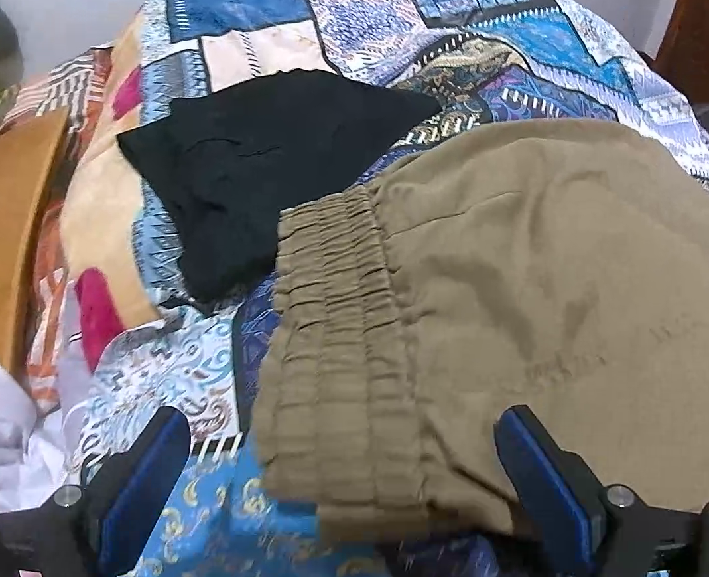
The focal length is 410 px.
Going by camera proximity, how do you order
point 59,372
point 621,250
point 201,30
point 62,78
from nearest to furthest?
1. point 621,250
2. point 59,372
3. point 201,30
4. point 62,78

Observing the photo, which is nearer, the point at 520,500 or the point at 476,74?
the point at 520,500

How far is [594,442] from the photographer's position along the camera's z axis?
0.103 metres

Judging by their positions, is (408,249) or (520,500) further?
(408,249)

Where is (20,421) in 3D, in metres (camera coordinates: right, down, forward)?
(-0.284, 0.112, 0.246)

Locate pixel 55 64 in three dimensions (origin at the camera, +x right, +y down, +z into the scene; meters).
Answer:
(-1.065, -0.821, 1.003)

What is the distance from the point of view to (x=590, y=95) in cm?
32.8

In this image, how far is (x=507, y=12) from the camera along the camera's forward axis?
49.9cm

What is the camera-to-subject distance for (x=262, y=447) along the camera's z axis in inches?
4.64

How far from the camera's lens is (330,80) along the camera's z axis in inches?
16.61

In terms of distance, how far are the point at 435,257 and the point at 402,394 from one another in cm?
6.1

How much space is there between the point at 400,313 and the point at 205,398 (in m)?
0.131

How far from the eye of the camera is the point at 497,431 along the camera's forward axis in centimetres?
10.7

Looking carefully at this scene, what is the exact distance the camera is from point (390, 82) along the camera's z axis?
432mm

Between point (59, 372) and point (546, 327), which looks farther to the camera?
point (59, 372)

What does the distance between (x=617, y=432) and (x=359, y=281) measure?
111 mm

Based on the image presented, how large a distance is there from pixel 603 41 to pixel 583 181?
1.672 ft

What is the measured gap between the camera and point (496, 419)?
11.4 cm

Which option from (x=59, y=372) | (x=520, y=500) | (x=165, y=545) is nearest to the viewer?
(x=520, y=500)

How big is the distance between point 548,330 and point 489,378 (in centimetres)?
2.8

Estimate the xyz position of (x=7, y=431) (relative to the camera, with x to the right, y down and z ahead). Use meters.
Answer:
(-0.287, 0.116, 0.230)

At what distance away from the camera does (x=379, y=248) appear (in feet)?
0.569
